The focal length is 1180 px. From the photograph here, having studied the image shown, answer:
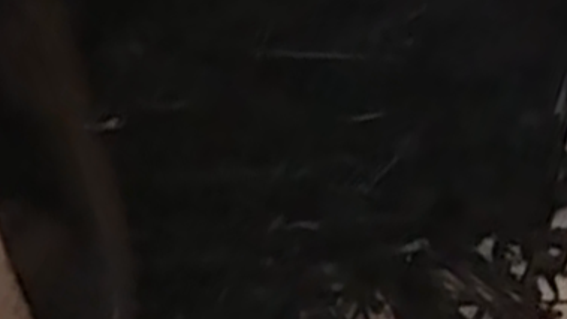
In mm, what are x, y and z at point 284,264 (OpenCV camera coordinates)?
(1, 35, 398)

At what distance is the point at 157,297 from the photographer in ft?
1.294

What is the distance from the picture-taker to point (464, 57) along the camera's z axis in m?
0.453

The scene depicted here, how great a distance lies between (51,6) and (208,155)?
21.7cm

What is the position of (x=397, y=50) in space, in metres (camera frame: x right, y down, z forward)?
(0.043, -0.042, 0.446)

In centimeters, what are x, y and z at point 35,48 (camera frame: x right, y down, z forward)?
(-4.5, -2.0, 21.1)

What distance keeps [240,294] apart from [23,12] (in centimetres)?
20.4

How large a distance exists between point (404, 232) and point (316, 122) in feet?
0.172

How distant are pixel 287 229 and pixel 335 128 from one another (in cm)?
5.3

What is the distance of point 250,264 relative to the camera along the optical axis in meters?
0.395

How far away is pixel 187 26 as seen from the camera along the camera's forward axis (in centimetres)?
46.9

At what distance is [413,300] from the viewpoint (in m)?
0.420

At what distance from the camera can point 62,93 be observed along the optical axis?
0.221 metres

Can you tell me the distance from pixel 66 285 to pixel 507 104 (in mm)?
248

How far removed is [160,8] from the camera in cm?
47.5

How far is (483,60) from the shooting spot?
1.500ft

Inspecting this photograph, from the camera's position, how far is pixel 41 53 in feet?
0.697
